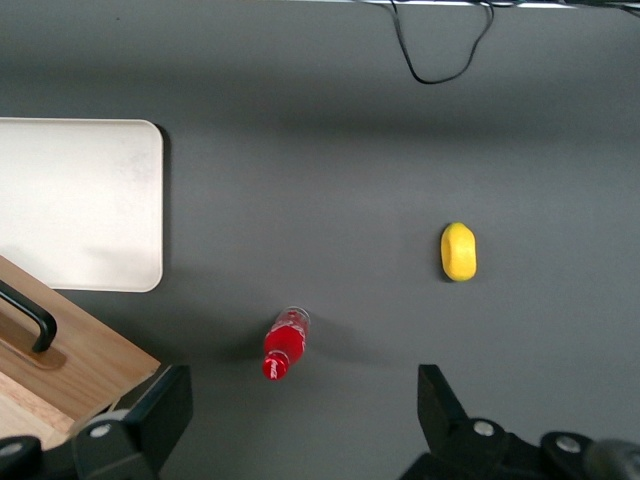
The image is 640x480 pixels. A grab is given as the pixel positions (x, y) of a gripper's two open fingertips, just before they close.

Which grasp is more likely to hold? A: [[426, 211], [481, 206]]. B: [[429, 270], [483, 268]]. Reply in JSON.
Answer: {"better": "B", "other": "misses"}

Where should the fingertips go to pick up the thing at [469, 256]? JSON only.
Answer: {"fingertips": [[435, 252], [476, 250]]}

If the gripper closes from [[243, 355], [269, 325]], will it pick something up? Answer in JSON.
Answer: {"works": false, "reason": "misses"}

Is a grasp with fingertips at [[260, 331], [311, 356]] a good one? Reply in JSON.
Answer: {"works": false, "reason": "slips"}

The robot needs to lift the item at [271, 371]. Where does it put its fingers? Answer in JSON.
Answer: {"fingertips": [[259, 350], [299, 367]]}

